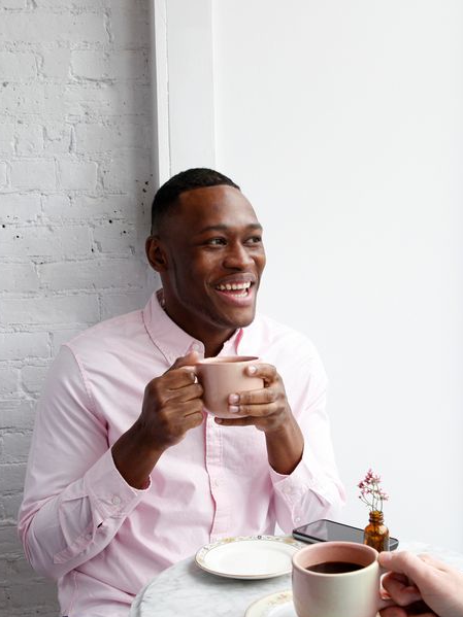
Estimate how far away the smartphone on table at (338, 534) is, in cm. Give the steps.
Endpoints: (292, 530), (397, 539)
Real size: about 18.1 cm
Apparent size = sqrt((397 - 292)^2 + (539 - 530)^2) = 105 px
Focal length: about 860 px
Distance = focal length * real size / apparent size = 860 * 18.1 / 105 = 148.2 cm
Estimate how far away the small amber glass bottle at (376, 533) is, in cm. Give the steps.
Endpoints: (377, 510), (377, 552)
Real size: about 6.8 cm
Apparent size = 552 - 510 = 42 px
Distance = focal length * real size / apparent size = 860 * 6.8 / 42 = 139.2 cm
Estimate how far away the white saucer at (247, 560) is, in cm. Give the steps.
Endpoints: (194, 557), (292, 557)
Real size: about 16.1 cm
Apparent size = 292 - 194 = 98 px
Distance = focal length * real size / apparent size = 860 * 16.1 / 98 = 141.3 cm
